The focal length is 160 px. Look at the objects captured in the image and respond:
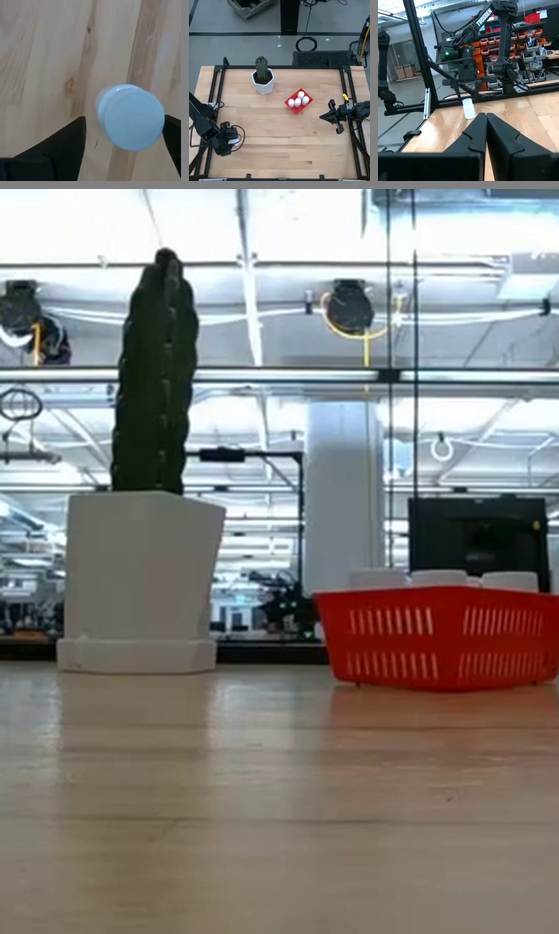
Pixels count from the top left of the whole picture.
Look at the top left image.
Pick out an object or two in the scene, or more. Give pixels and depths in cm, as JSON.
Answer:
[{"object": "smooth round cap", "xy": [129, 117], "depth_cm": 8.6}]

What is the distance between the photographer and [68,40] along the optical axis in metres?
0.165

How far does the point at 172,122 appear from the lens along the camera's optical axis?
0.087 metres

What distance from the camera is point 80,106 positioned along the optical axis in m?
0.168

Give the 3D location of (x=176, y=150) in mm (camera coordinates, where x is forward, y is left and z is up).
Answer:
(83, -46, -32)

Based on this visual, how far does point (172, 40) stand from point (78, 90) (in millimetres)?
116

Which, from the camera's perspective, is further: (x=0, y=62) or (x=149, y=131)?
(x=0, y=62)

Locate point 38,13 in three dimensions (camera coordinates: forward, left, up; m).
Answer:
(0.162, 0.049, 0.074)

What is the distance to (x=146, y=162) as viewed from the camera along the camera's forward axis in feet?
0.573

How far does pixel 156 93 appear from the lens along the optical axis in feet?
0.565

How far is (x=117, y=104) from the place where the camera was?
0.086 metres

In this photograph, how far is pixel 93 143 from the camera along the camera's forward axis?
17.0 centimetres

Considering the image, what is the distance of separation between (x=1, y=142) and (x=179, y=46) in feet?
0.688

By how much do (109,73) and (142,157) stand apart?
0.326 feet

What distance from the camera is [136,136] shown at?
8.6 centimetres

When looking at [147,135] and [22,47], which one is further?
[22,47]

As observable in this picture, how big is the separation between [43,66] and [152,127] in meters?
0.120
